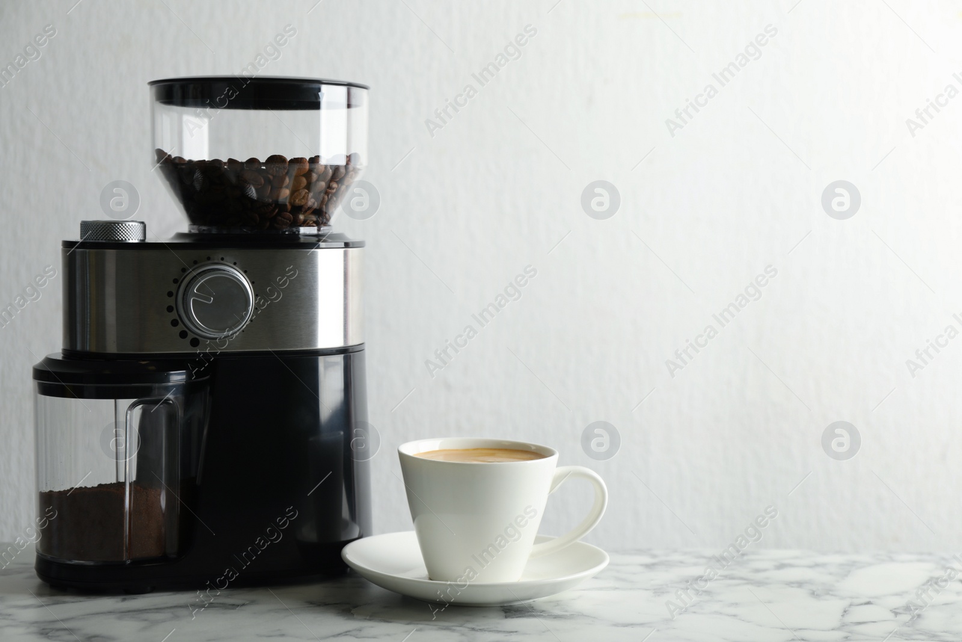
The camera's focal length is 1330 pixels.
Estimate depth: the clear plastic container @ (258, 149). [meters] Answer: 0.730 m
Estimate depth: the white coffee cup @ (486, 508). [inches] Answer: 26.1 in
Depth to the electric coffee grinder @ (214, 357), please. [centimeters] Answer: 69.7 cm
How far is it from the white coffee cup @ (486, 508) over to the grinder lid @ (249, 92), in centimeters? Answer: 25.5 cm
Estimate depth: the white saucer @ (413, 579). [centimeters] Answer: 67.2 cm
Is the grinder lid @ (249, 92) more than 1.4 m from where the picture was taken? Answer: no
